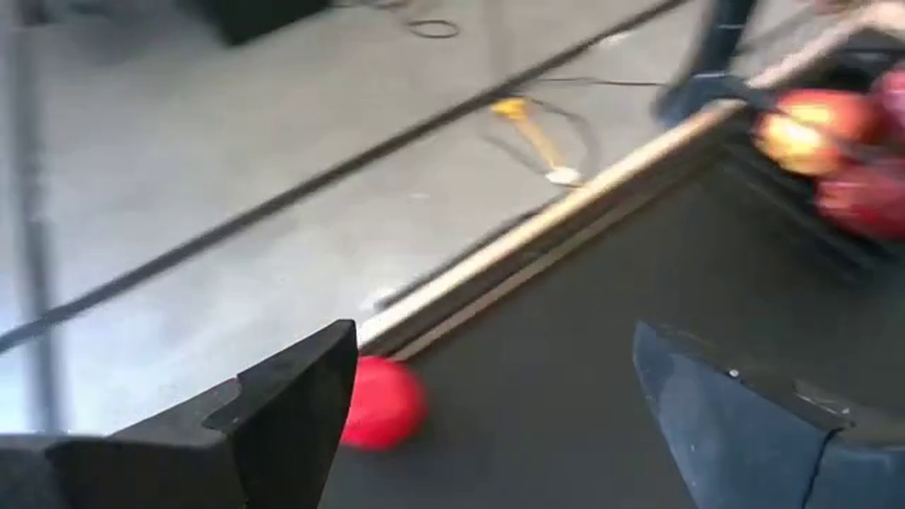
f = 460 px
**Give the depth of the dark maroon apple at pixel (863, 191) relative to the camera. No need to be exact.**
373 mm.

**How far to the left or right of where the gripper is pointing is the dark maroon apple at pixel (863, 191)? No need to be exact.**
324 mm to the right.

